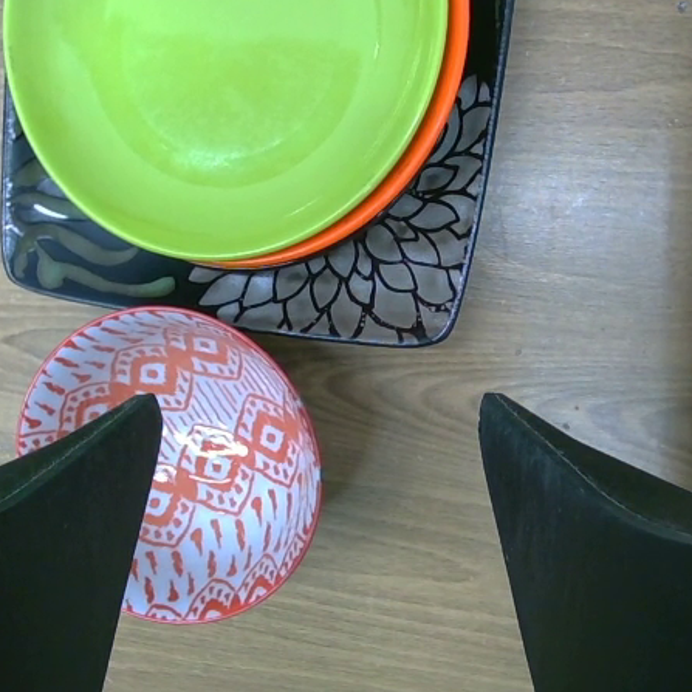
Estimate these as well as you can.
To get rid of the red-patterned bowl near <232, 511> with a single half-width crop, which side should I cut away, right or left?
left
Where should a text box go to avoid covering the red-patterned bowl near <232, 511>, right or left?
right
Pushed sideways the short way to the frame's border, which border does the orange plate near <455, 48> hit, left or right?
right
